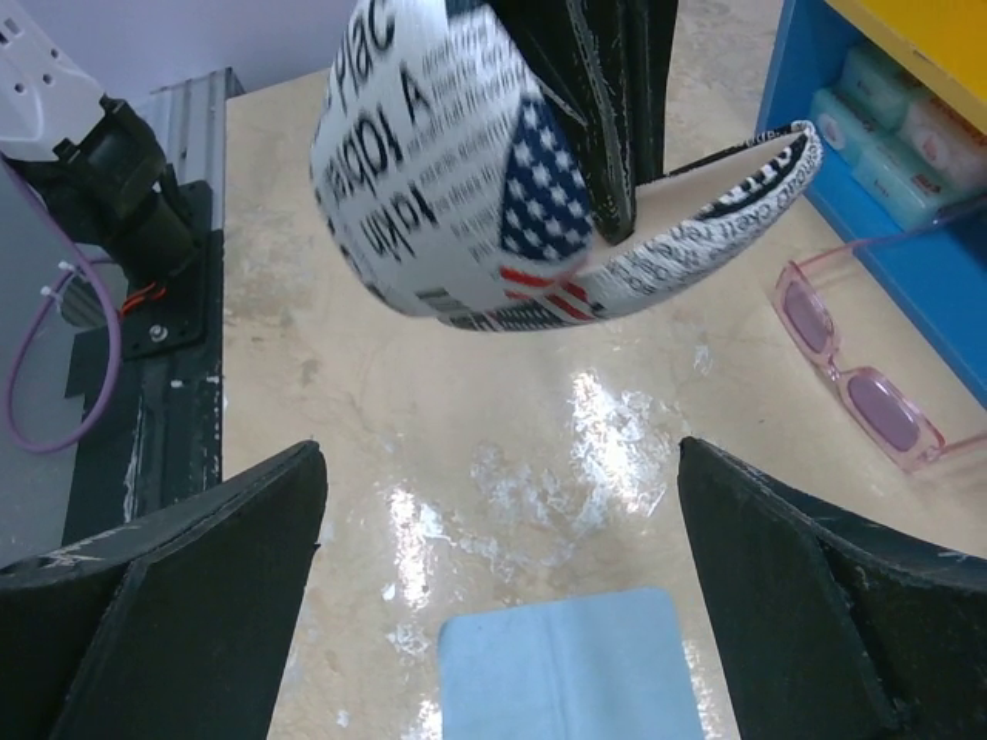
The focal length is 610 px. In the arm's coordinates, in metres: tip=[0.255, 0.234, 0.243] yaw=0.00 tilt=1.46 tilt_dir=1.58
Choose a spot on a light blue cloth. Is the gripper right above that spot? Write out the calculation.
Light blue cloth: at (591, 666)
Going straight down, the gripper lands at: (564, 631)
Gap right in the image ≈ 0.013 m
Gap up in the image ≈ -0.018 m
Image right, in the arm's axes = (cos(yaw), sin(yaw)) = (cos(0.00), sin(0.00)) = (1.000, 0.000)
Image up, in the arm's axes = (-sin(yaw), cos(yaw)) = (0.000, 1.000)
Move = gap right * image right + gap up * image up = 0.013 * (1.000, 0.000) + (-0.018) * (0.000, 1.000) = (0.013, -0.018) m
Target = tip + move = (0.255, 0.234) + (0.013, -0.018) = (0.268, 0.216) m
Distance to move = sqrt(0.013^2 + (-0.018)^2) = 0.022 m
Lined up (within 0.02 m)? 0.022 >= 0.02, so no
